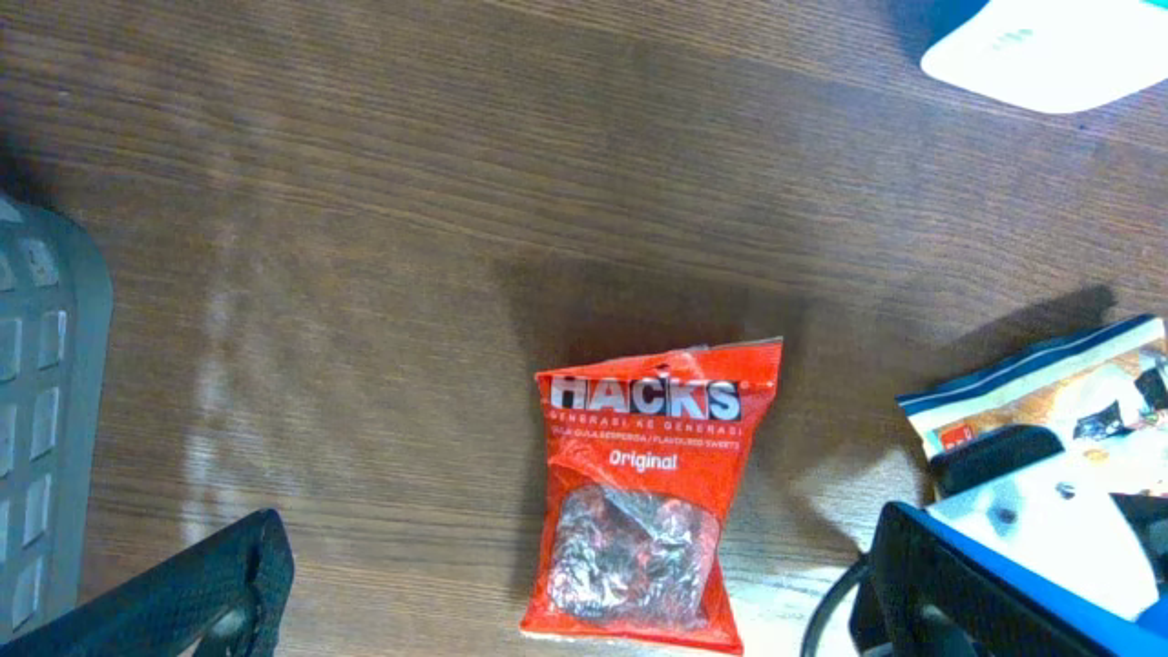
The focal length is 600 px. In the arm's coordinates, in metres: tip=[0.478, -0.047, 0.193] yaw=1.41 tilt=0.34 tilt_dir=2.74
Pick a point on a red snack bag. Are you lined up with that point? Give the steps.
Red snack bag: pixel (650, 417)
Spot straight below the gripper: (550, 347)
Offset right in the image ≈ 0.045 m
Offset up in the image ≈ -0.028 m
Image right, in the arm's axes = (cos(yaw), sin(yaw)) = (cos(1.41), sin(1.41)) = (0.160, 0.987)
Image up, in the arm's axes = (-sin(yaw), cos(yaw)) = (-0.987, 0.160)
Move = offset right * image right + offset up * image up = 0.045 * (0.160, 0.987) + (-0.028) * (-0.987, 0.160) = (0.035, 0.040) m
Target = tip + move = (0.478, -0.047) + (0.035, 0.040) = (0.513, -0.007) m
Distance to move = sqrt(0.035^2 + 0.040^2) = 0.053 m
Lined up (within 0.02 m)? 0.053 >= 0.02, so no
